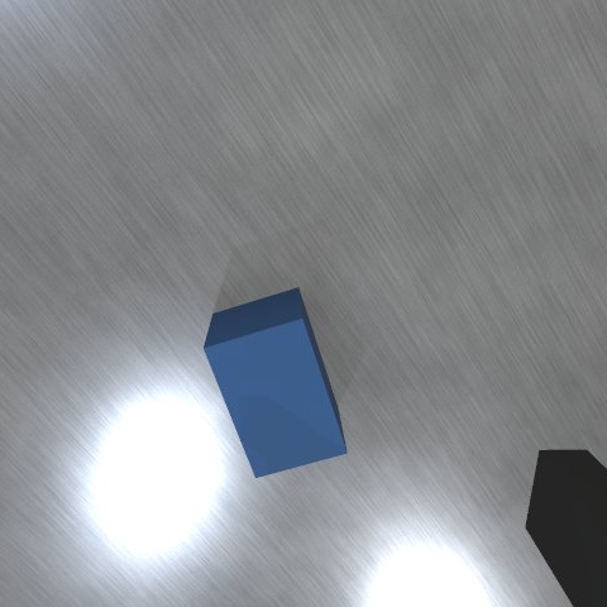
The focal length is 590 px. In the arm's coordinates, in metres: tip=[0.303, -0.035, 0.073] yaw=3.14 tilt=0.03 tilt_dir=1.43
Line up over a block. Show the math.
Block: pixel (275, 383)
Spot straight below the gripper: (262, 274)
Error right in the picture ~ 0.005 m
Error up in the picture ~ -0.031 m
Picture right, in the arm's axes = (cos(yaw), sin(yaw)) = (cos(3.14), sin(3.14)) = (-1.000, 0.002)
Picture up, in the arm's axes = (-sin(yaw), cos(yaw)) = (-0.002, -1.000)
Move = error right * picture right + error up * picture up = 0.005 * (-1.000, 0.002) + (-0.031) * (-0.002, -1.000) = (-0.005, 0.031) m
Target = tip + move = (0.303, -0.035) + (-0.005, 0.031) = (0.298, -0.004) m
Distance to move = sqrt((-0.005)**2 + 0.031**2) = 0.031 m
Lined up before the move (within 0.02 m)? 0.031 >= 0.02, so no
